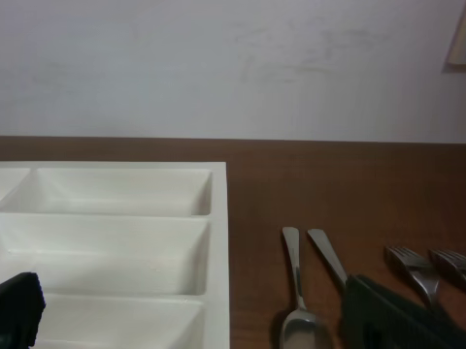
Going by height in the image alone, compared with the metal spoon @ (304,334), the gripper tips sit higher.
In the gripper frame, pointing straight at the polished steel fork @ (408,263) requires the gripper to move down.
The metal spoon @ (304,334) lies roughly 21.4 cm from the fingertips.
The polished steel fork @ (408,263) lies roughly 31.3 cm from the fingertips.
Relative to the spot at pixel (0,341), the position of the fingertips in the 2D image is higher.
